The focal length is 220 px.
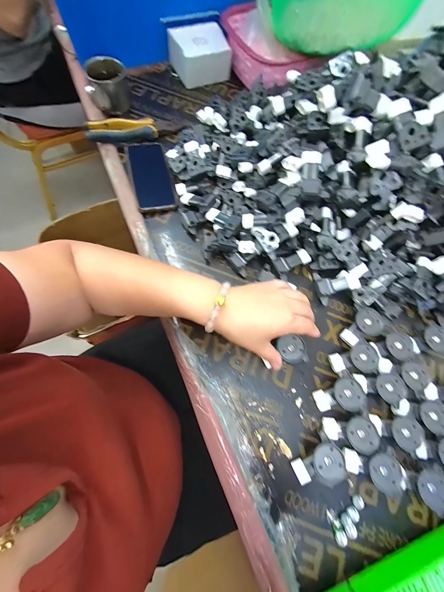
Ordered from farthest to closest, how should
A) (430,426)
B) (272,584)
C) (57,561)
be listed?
(430,426)
(272,584)
(57,561)

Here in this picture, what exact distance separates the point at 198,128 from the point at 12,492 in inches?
22.79

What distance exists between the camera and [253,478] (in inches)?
12.00

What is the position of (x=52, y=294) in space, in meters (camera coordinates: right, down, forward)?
(-0.226, -0.002, 0.297)

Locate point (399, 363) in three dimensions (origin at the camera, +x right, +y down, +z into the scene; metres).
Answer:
(0.281, 0.106, 0.351)

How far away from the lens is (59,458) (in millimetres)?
173

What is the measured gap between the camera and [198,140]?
0.46 meters

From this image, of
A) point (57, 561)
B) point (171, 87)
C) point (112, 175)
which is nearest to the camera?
point (57, 561)

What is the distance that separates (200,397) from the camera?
1.067 feet

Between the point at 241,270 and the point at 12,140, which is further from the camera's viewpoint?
the point at 12,140

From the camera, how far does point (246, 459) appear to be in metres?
0.31

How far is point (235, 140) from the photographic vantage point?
16.36 inches

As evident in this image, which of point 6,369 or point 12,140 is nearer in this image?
point 6,369

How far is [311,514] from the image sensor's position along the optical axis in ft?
0.97

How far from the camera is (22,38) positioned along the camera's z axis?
1.954 feet

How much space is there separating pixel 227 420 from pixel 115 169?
0.49 meters

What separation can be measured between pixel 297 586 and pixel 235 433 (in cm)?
17.9

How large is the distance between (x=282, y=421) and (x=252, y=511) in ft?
0.37

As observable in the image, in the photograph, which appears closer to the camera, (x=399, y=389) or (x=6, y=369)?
(x=6, y=369)

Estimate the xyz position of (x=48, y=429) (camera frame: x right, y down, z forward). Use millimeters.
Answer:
(-141, 109, 181)

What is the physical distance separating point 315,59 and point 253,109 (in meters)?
0.18

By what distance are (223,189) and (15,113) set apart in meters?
0.90

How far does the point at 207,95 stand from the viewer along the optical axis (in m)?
0.54
